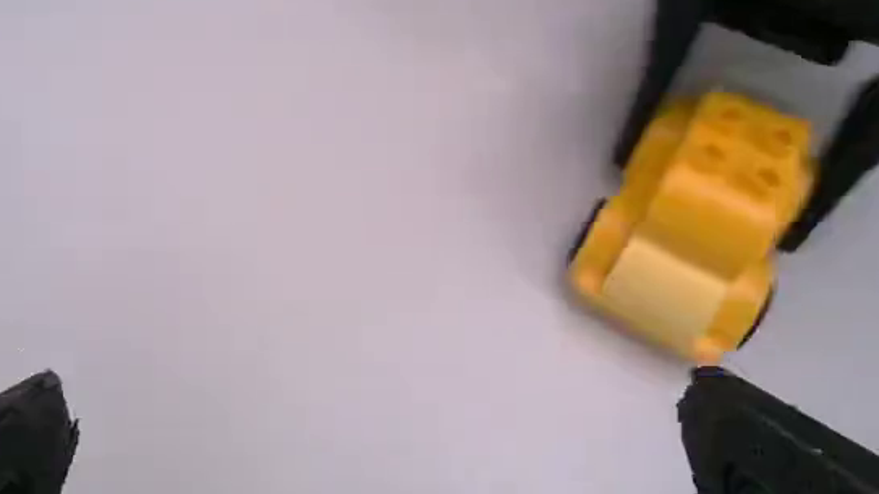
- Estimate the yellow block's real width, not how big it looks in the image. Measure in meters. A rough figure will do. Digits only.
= 0.05
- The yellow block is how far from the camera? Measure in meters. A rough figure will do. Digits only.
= 0.20
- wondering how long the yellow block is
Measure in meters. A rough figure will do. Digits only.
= 0.08
